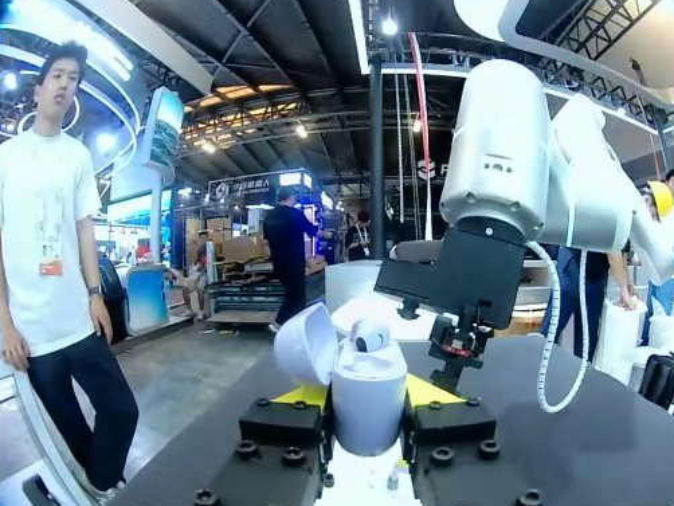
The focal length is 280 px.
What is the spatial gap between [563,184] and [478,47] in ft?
11.24

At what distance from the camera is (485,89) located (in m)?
0.21

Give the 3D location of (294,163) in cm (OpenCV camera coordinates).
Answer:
(-88.6, -183.6, 554.8)

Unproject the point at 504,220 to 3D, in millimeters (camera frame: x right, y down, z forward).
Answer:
(123, -26, 184)

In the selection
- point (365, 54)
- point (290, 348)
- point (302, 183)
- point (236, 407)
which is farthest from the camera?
point (302, 183)

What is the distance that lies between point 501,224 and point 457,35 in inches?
130.23

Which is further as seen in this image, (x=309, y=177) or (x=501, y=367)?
(x=309, y=177)

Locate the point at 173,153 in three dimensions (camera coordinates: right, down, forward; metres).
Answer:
(-1.962, -1.192, 2.818)

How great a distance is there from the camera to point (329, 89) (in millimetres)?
4549

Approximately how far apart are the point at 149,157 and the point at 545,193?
127.70 inches

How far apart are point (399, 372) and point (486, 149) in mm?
188

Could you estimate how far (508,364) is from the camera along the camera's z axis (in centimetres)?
43.6

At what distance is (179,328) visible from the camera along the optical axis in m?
2.76

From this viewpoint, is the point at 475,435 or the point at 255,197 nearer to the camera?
the point at 475,435

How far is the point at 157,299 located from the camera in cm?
252.7

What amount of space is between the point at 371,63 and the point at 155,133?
248.0 cm

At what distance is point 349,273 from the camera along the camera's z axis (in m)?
1.42

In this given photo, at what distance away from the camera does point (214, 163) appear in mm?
5633

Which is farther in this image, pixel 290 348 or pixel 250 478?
pixel 290 348

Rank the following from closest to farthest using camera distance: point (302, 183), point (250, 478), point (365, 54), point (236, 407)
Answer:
point (250, 478) < point (236, 407) < point (365, 54) < point (302, 183)

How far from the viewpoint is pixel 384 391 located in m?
0.08

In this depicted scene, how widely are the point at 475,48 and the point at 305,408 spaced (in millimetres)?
3722

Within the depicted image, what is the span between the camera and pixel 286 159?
18.279 ft
